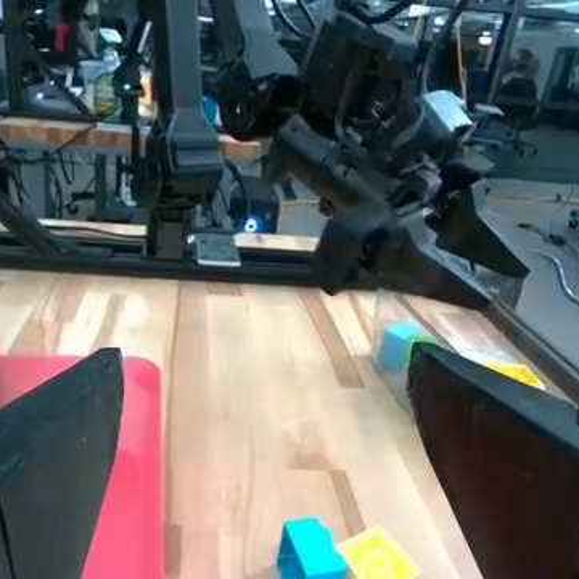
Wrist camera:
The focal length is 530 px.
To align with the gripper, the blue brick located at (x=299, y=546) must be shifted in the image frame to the left.
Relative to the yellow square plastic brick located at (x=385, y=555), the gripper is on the left.
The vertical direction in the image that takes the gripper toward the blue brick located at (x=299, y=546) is down.
